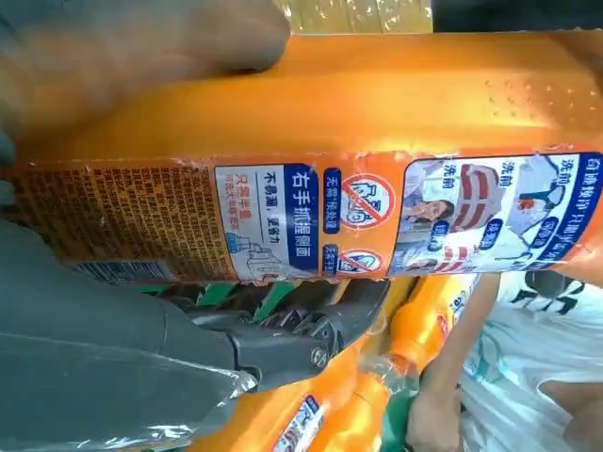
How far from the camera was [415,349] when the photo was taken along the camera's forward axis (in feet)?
1.58

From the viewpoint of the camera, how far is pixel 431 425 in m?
0.72

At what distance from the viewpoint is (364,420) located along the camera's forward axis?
15.30 inches

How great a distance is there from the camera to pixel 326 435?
356 mm

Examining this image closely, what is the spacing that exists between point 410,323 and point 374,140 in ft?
1.40

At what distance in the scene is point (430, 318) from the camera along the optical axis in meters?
0.49

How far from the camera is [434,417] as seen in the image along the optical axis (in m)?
0.73

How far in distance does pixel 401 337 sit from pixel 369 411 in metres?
0.11

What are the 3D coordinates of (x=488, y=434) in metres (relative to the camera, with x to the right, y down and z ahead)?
(0.379, 0.424, 0.826)

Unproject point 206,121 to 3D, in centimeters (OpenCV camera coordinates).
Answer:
(-2.2, -2.4, 9.2)

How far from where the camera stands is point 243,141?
92mm

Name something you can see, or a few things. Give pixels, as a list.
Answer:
- bottle [364,114]

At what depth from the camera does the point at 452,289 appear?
50.9 centimetres
